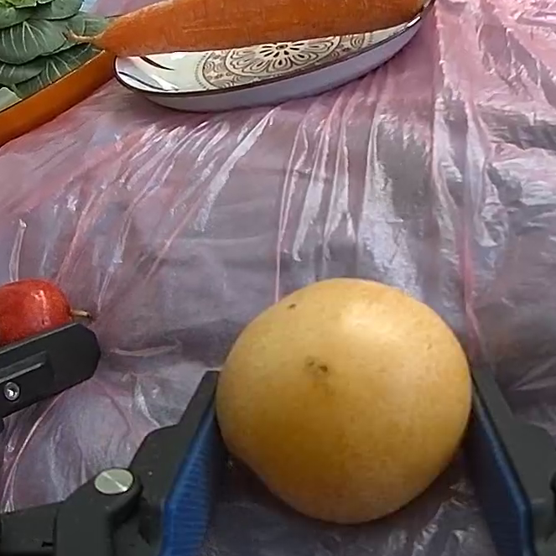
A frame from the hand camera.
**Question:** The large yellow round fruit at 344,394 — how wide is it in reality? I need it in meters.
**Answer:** 0.047 meters

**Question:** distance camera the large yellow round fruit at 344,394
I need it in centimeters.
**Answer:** 8.7 centimeters

